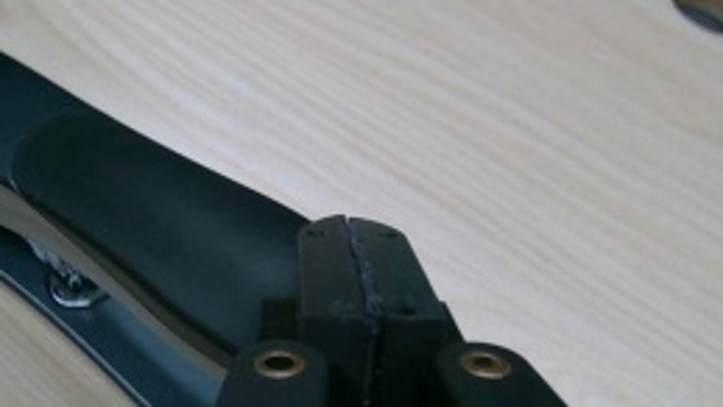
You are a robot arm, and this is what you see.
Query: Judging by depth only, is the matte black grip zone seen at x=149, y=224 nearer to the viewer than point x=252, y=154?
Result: yep
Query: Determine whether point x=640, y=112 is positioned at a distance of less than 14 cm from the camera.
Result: nope
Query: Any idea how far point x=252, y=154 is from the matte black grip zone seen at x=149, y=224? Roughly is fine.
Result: 13 cm
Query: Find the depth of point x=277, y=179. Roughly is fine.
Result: 24 cm
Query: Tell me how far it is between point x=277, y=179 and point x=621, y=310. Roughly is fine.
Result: 14 cm
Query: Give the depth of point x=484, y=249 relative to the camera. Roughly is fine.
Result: 24 cm
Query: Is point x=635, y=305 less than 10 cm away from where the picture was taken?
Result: nope
